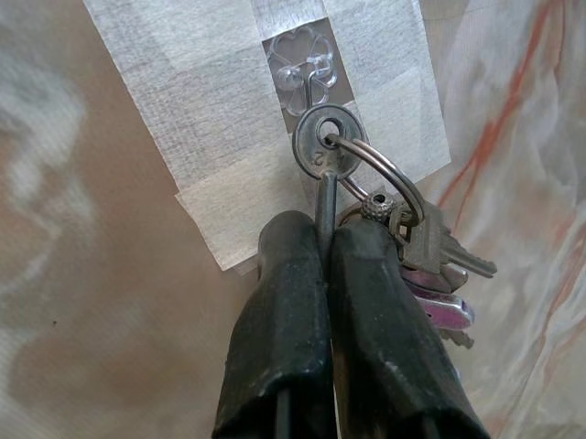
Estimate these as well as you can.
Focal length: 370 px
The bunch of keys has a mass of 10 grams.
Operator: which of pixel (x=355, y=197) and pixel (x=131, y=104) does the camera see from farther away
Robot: Pixel (x=355, y=197).
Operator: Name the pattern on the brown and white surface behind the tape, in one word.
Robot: Marbled
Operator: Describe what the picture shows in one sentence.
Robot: A dark two-fingered gripper holds a key on a ring with other keys, next to a clear hook surrounded by strips of pale tape on a brown and white marbled surface.
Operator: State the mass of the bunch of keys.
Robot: The bunch of keys has a mass of 10 grams.
